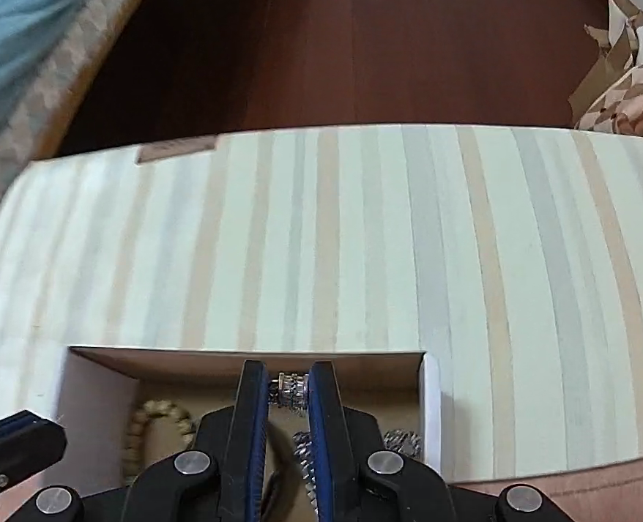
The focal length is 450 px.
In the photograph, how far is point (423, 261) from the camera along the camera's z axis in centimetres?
25.5

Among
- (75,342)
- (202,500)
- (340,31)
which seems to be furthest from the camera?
(340,31)

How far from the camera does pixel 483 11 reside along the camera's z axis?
0.997 meters

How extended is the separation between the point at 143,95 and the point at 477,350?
1165 mm

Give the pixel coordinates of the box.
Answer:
(233, 363)

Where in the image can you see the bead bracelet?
[151, 424]

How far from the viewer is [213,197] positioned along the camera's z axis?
1.013ft

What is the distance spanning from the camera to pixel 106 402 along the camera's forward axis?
0.220 m

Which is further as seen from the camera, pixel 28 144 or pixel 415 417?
pixel 28 144

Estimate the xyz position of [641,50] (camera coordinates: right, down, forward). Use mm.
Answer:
(555, -353, 562)

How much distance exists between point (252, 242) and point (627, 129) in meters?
0.529

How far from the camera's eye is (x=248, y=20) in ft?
3.828

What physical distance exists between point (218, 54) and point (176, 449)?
1.130 metres

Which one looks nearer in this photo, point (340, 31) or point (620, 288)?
point (620, 288)

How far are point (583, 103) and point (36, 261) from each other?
0.813 m

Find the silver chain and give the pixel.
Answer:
[290,387]

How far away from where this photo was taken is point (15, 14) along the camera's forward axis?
0.422 meters

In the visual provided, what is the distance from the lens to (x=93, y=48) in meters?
0.565

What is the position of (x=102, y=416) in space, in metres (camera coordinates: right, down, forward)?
(-0.118, 0.086, 0.215)

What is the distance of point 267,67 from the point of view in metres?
1.047
